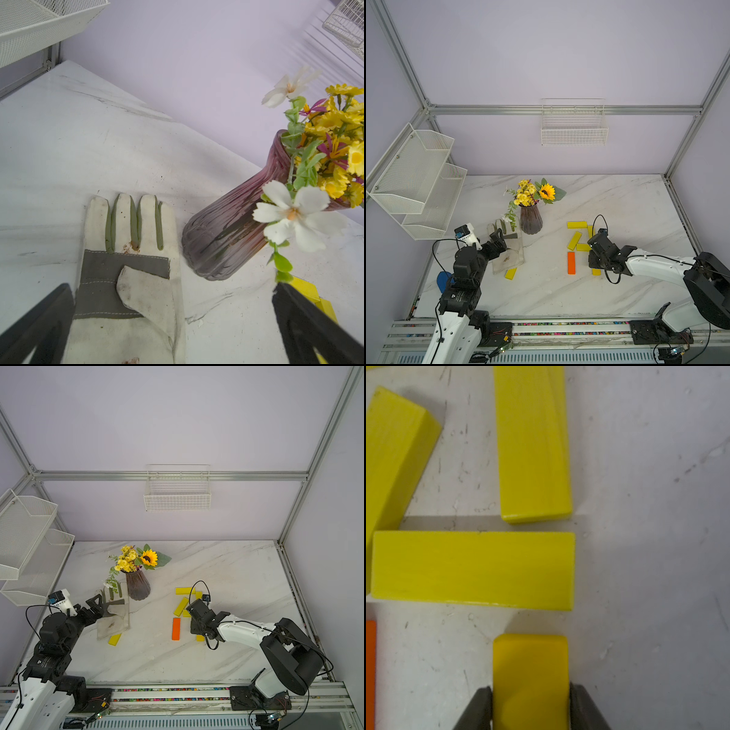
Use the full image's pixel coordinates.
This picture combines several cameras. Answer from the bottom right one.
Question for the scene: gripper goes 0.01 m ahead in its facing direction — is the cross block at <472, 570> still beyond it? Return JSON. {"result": true}
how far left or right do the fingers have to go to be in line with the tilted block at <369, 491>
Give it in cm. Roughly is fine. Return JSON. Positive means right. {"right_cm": -7}
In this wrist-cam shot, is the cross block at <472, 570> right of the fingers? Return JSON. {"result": false}
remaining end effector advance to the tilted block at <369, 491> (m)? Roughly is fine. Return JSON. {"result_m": 0.05}
